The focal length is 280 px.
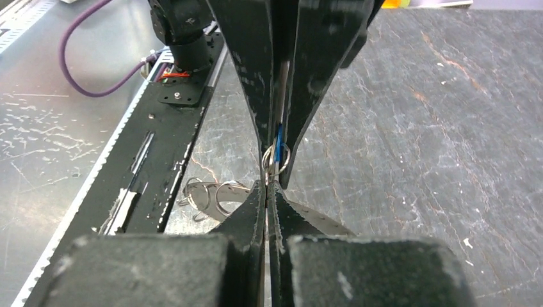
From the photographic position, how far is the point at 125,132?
0.42 m

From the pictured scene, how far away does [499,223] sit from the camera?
0.32 m

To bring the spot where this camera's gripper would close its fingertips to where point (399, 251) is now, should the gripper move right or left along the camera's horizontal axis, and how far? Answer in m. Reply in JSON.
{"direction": "right", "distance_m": 0.017}

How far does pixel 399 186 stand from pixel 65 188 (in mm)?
442

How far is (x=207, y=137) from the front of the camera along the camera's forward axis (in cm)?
41.2

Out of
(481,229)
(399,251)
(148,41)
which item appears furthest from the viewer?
(148,41)

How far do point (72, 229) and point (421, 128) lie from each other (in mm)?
484

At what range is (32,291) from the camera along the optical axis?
0.982 ft

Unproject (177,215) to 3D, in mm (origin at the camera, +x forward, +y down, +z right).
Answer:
(344, 77, -116)

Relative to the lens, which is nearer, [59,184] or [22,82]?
[59,184]

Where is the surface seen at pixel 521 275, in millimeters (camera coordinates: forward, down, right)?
(286, 126, 261)

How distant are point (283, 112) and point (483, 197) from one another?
1.093ft

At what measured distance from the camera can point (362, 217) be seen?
0.33 m

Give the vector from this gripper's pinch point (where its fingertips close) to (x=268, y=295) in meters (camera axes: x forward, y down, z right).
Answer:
(0.139, 0.131, 0.000)

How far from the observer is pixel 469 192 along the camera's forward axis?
34.1 cm

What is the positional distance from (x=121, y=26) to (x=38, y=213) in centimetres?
43.2

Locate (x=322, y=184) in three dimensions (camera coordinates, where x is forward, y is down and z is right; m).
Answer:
(0.358, 0.039, 0.067)

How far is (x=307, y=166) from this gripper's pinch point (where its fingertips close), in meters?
0.23

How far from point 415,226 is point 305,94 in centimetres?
27.5

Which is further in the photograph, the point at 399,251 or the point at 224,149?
the point at 224,149

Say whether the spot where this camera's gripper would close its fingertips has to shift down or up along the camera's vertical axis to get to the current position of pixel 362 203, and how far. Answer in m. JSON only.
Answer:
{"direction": "down", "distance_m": 0.044}

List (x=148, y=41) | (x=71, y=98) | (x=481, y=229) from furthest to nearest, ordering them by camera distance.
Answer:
(x=148, y=41) > (x=71, y=98) > (x=481, y=229)

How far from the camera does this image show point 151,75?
0.50 m

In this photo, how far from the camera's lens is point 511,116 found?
1.326ft

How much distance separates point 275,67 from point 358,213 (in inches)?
10.46

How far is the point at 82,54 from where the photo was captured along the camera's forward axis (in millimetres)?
548

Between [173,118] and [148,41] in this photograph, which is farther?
[148,41]
